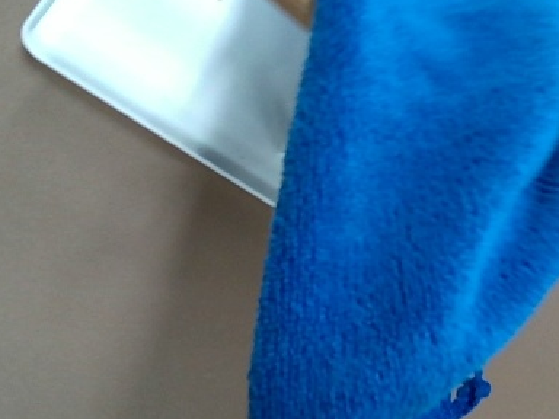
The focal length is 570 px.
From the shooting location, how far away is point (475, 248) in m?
0.11

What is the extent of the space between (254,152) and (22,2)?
0.371 ft

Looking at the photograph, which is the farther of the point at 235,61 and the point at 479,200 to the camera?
the point at 235,61

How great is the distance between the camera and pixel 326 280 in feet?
0.36

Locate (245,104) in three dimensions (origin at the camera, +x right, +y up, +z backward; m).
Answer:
(-0.016, 0.049, -0.266)

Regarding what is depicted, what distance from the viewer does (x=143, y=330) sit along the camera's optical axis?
0.840ft

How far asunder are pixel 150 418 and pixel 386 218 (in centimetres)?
18.6

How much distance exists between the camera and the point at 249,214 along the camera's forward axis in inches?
10.62

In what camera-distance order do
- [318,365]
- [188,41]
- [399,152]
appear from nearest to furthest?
[318,365]
[399,152]
[188,41]

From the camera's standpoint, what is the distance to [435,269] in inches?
4.36

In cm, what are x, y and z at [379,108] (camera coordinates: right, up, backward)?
(2.3, 2.3, -12.6)

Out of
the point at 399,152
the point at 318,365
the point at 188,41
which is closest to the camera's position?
the point at 318,365

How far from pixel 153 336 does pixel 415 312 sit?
6.87 inches

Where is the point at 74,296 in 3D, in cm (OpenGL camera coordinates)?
(-8.5, -3.6, -24.7)

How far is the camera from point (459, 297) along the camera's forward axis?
11.0cm

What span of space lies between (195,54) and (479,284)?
18.3cm

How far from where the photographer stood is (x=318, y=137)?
0.12 metres

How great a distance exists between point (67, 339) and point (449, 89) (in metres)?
0.19

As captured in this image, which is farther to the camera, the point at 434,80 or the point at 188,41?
the point at 188,41

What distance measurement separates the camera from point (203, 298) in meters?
0.26

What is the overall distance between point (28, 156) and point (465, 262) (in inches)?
7.57

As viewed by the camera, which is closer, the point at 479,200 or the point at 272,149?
the point at 479,200

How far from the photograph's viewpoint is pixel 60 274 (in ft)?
0.81
